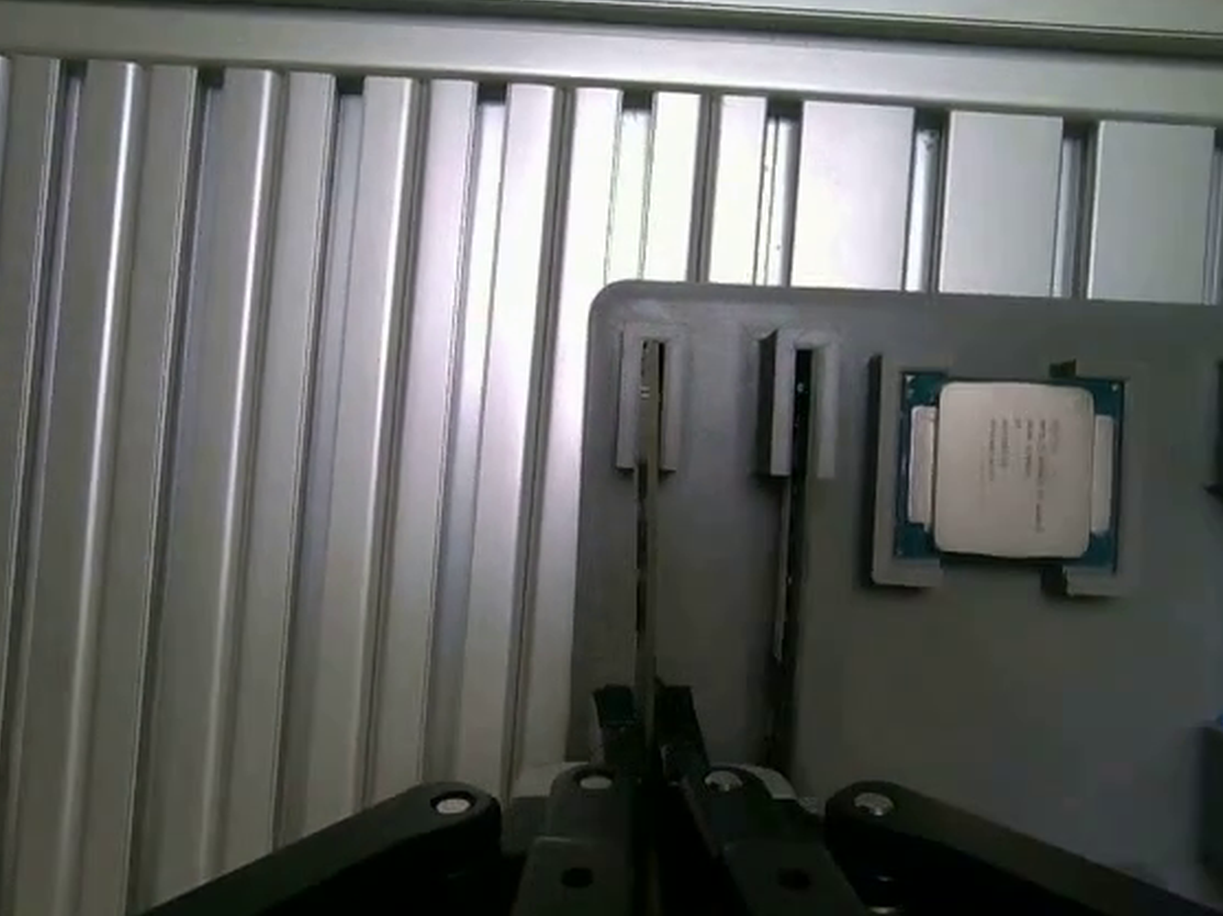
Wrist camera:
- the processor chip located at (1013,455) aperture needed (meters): 0.04
